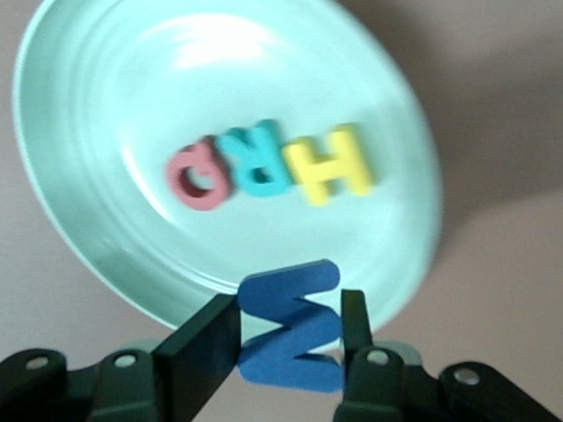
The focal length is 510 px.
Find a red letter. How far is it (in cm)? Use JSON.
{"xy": [201, 176], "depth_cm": 24.6}
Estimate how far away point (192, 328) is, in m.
0.13
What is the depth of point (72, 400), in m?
0.10
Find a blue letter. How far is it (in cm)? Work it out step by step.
Location: (292, 315)
Opposite edges: (289, 267), (289, 387)
Apparent span = 387 − 267 = 120 px
Physical span ≈ 3.4 cm
Distance = focal length × physical span / apparent span = 510 × 3.4 / 120 = 14.4 cm
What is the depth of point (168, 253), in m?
0.28
